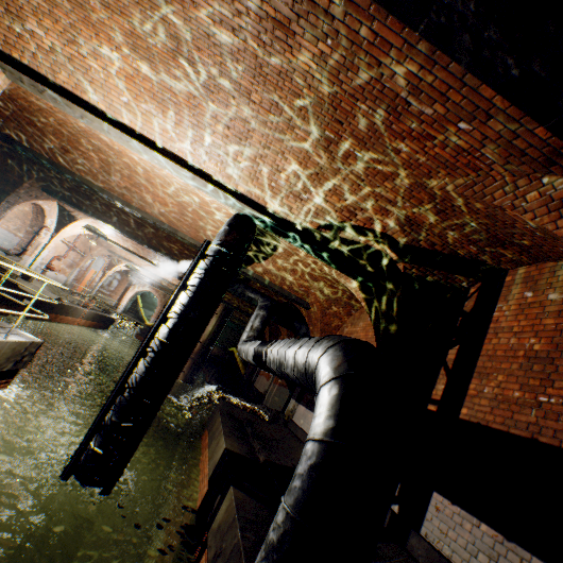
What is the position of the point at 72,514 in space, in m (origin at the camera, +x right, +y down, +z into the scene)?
(-3.28, 3.68, 5.40)

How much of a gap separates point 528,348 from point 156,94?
6.56 meters

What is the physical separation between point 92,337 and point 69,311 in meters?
7.74

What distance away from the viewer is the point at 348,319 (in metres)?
11.1

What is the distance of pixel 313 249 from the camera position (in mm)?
7043

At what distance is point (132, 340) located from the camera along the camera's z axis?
118ft

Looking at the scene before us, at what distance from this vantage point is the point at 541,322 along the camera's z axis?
424 centimetres

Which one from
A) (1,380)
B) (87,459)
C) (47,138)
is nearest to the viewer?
(87,459)

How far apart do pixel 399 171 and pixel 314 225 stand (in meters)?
2.28

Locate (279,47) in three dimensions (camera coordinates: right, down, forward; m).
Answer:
(-0.01, -2.50, 3.72)

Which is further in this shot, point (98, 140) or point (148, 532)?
point (148, 532)

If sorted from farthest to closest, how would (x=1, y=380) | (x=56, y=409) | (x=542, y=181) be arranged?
(x=56, y=409)
(x=1, y=380)
(x=542, y=181)

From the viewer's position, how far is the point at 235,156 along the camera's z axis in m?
5.98

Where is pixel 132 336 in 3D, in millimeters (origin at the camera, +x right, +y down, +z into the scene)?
(-15526, 5779, 36157)

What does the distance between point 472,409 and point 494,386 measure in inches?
17.8

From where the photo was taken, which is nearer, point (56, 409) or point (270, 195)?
point (270, 195)

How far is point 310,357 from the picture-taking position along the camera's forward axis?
10.3 ft

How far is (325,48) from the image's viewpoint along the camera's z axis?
3385mm

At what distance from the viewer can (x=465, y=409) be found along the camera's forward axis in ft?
15.2

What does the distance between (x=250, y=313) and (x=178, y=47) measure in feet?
57.7

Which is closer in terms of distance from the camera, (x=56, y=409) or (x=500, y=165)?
(x=500, y=165)

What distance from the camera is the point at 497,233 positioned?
15.3 feet

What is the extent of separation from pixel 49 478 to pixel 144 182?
1174 cm
